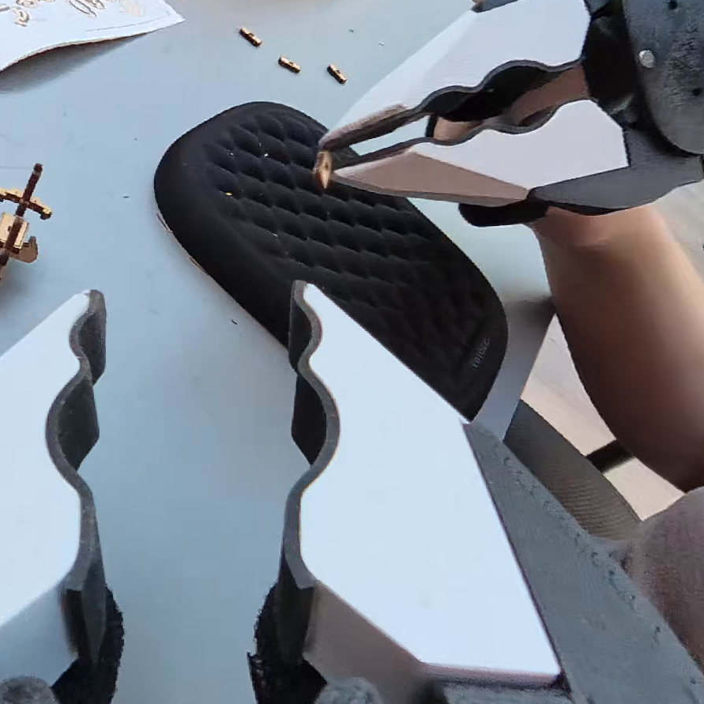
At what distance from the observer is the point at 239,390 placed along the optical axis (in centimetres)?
24.5

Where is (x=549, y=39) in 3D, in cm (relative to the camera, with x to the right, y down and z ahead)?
(6.0, -10.3, 23.0)

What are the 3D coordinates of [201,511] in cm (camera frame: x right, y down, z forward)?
(-5.3, 5.4, 21.0)

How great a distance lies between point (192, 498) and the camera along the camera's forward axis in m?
0.211

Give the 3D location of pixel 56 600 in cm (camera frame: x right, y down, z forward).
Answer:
(-3.3, 2.7, 6.4)

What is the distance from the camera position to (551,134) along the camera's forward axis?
22.9 centimetres

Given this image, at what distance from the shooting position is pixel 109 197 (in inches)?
9.99

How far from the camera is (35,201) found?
204mm

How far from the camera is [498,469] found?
0.303ft

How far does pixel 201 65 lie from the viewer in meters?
0.337

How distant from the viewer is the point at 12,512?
2.82 inches

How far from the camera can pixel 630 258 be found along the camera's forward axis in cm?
35.5
